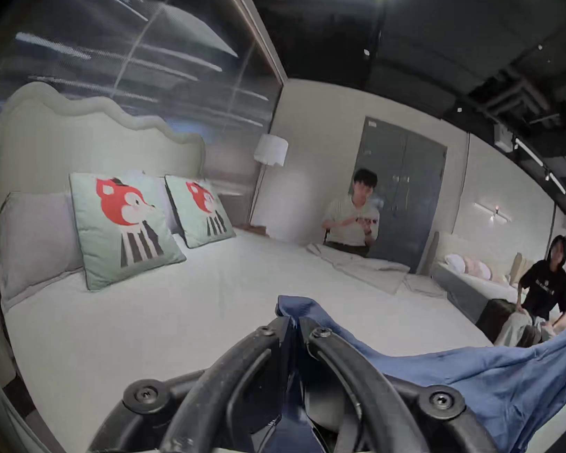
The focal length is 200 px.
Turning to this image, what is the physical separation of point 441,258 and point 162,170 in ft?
11.258

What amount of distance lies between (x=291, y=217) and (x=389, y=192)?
60.02 inches

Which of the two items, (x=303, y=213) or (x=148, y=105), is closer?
(x=148, y=105)

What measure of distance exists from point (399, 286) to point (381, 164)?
7.279ft

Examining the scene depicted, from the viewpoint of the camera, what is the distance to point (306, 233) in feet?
9.630

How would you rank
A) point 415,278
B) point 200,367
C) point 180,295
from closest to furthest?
1. point 200,367
2. point 180,295
3. point 415,278

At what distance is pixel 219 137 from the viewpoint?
1750 mm

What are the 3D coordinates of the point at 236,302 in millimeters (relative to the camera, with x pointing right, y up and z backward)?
(-144, -231, -564)

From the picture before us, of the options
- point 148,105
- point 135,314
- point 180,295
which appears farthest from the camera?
point 148,105

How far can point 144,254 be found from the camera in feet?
1.813

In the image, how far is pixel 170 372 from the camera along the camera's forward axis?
268 millimetres

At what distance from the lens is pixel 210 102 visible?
143.1cm

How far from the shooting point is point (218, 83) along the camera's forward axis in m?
1.420

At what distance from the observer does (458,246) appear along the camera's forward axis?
221.4cm

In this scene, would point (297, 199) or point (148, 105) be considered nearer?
point (148, 105)

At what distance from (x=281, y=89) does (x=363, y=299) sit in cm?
331.6

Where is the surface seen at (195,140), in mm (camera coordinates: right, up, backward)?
(-690, 671, -1370)

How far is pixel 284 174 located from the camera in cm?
290.6

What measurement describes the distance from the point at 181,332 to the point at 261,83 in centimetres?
275.9

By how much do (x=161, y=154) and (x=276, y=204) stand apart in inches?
79.93

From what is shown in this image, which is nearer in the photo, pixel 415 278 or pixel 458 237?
pixel 415 278

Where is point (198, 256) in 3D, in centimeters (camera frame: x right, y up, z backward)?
(-37.8, -13.0, -83.2)

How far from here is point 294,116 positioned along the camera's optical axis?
279.6 centimetres
